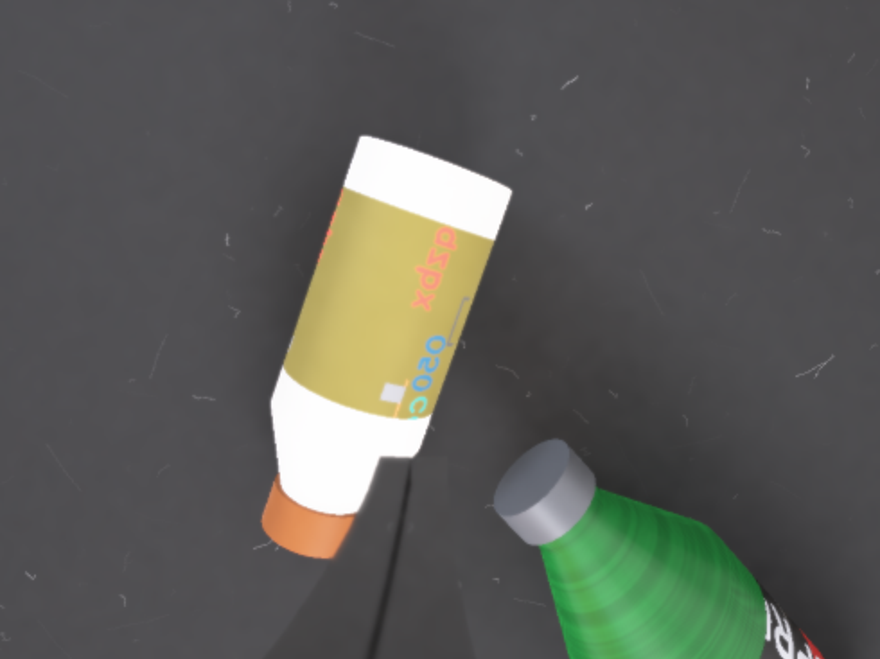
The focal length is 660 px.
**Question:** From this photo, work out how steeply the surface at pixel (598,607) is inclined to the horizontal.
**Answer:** 37°

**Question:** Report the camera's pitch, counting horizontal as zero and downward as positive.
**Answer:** 77°

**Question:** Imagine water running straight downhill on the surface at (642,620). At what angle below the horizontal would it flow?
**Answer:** 26°

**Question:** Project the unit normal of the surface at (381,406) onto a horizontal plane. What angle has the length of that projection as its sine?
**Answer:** 14°

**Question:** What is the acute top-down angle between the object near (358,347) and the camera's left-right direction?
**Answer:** 71°

